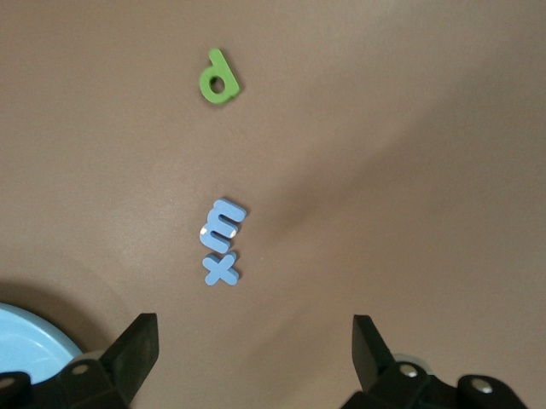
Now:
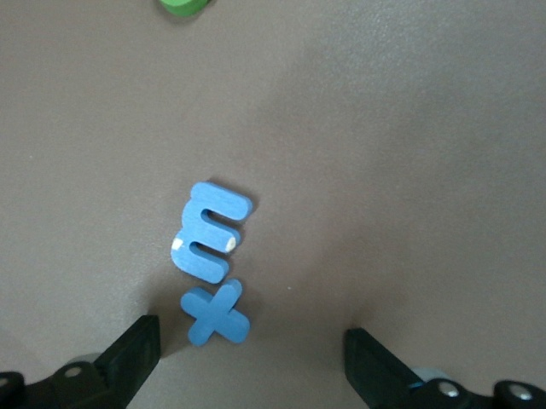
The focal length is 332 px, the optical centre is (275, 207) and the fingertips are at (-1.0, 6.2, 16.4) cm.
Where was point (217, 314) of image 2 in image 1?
[222, 270]
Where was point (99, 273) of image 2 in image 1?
[155, 241]
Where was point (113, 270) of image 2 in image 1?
[164, 240]
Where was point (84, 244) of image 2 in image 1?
[145, 223]
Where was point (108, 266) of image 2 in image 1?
[161, 237]
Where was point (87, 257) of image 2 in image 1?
[148, 232]
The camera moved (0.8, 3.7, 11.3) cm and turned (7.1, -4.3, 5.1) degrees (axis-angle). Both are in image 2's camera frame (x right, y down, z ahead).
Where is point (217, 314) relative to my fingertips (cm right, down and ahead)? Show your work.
In image 1: (222, 270)
Lens distortion: small
Without the rotation = (222, 270) rotated by (-7.1, 4.3, -5.1) degrees = (254, 317)
Disparity in x = 254 − 217 = 37 px
Pixels from centre = 254 − 275 = -21 px
Depth = (focal length × move right − pixels from centre × move ahead) / disparity = (332 × 0.8 − (-21) × 11.3) / 37 = (265.6 − (-237.3)) / 37 = 502.9 / 37 = 13.6 cm
Right of the camera = (x − centre x) × depth / focal length = (217 − 275) × 13.6 / 332 = -2.4 cm
Down from the camera = (y − centre y) × depth / focal length = (314 − 207) × 13.6 / 332 = 4.4 cm
Offset = (right, down, depth) − fingertips = (-2.4, 4.4, 13.6) − (-1.0, 6.2, 16.4) = (-1.4, -1.8, -2.8) cm
Between the fingers? no
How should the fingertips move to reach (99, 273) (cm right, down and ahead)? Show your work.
In image 1: (155, 241)
Lens distortion: small
Without the rotation = (155, 241) rotated by (-7.1, 4.3, -5.1) degrees = (185, 291)
Disparity in x = 185 − 99 = 86 px
Pixels from centre = 185 − 275 = -90 px
Depth = (focal length × move right − pixels from centre × move ahead) / disparity = (332 × 0.8 − (-90) × 11.3) / 86 = (265.6 − (-1017)) / 86 = 1282.6 / 86 = 14.9 cm
Right of the camera = (x − centre x) × depth / focal length = (99 − 275) × 14.9 / 332 = -7.9 cm
Down from the camera = (y − centre y) × depth / focal length = (273 − 207) × 14.9 / 332 = 3.0 cm
Offset = (right, down, depth) − fingertips = (-7.9, 3.0, 14.9) − (-1.0, 6.2, 16.4) = (-6.9, -3.2, -1.5) cm
Between the fingers? no
